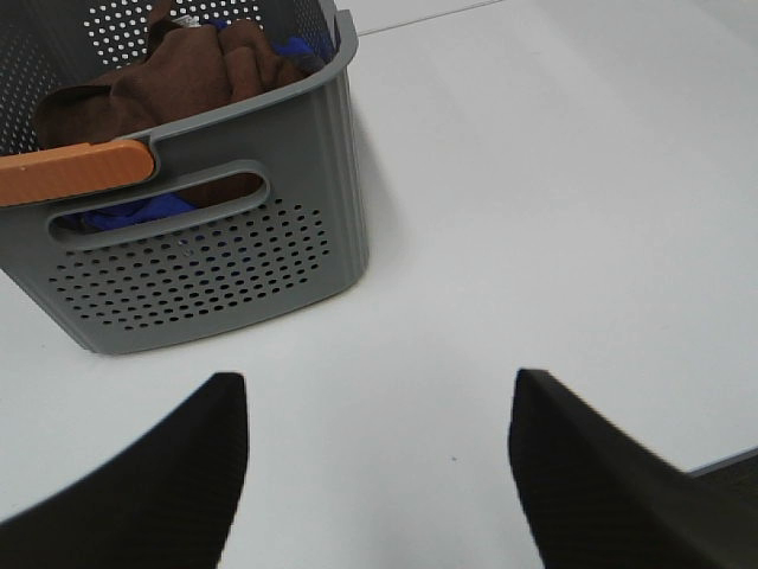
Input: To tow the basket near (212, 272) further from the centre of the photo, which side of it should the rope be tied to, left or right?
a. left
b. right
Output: a
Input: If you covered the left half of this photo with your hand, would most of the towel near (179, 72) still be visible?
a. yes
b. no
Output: b
